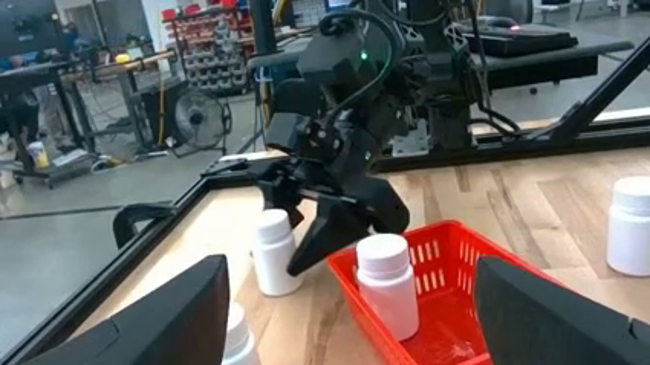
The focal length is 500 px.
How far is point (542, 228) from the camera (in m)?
0.477
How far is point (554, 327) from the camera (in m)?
0.077
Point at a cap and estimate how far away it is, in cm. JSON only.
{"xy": [643, 193], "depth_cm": 36.1}
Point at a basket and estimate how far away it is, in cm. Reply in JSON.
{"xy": [445, 348], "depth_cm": 34.1}
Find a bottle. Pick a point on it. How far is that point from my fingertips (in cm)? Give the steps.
Where the fingertips would meet: at (354, 277), depth ≈ 11.0 cm
Bottle: at (387, 286), depth ≈ 33.7 cm
Ahead = object depth - fingertip depth = 33.7 - 11.0 = 22.7 cm
Right of the fingertips ≈ 4.3 cm
Down from the fingertips ≈ 4.6 cm
Straight-line distance = √(ahead² + right² + down²) = √(22.7² + 4.3² + 4.6²) = 23.6 cm
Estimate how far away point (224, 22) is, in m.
4.385
